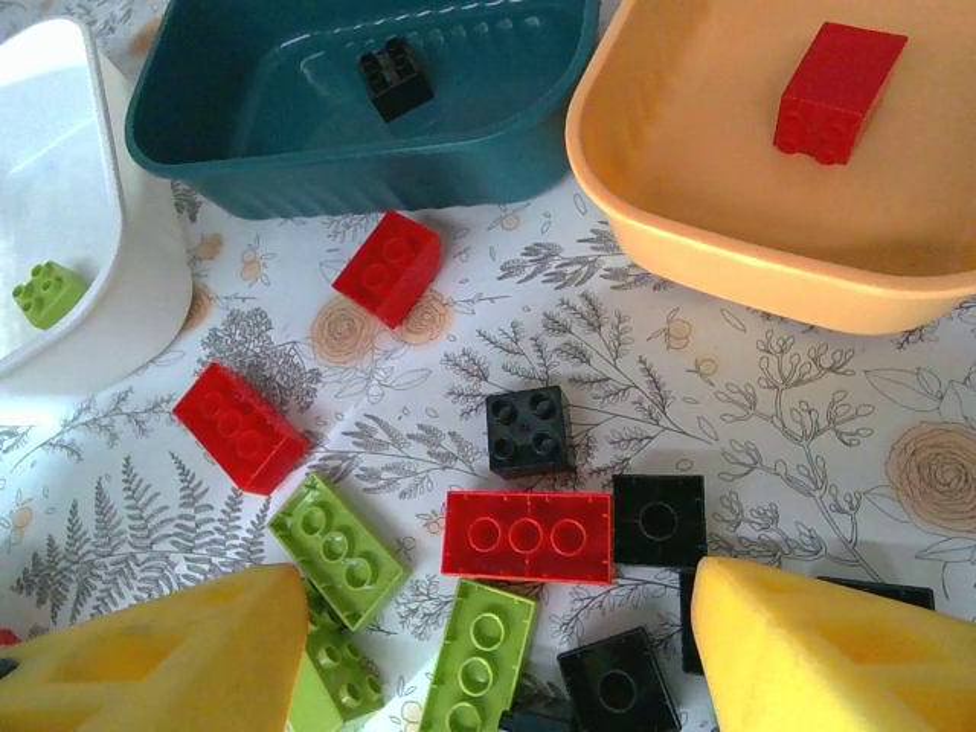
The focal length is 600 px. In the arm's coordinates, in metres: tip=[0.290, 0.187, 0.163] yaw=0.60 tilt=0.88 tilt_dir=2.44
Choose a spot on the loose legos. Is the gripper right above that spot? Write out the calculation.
Loose legos: at (526, 536)
Going straight down, the gripper lands at: (618, 605)
Offset right in the picture ≈ -0.029 m
Offset up in the picture ≈ 0.025 m
Picture right, in the arm's axes = (cos(yaw), sin(yaw)) = (cos(0.60), sin(0.60)) = (0.825, 0.565)
Picture up, in the arm's axes = (-sin(yaw), cos(yaw)) = (-0.565, 0.825)
Move = offset right * picture right + offset up * picture up = -0.029 * (0.825, 0.565) + 0.025 * (-0.565, 0.825) = (-0.038, 0.004) m
Goal = tip + move = (0.290, 0.187) + (-0.038, 0.004) = (0.252, 0.191) m
Length of the move = sqrt((-0.038)^2 + 0.004^2) = 0.038 m
Lined up (within 0.02 m)? 0.038 >= 0.02, so no
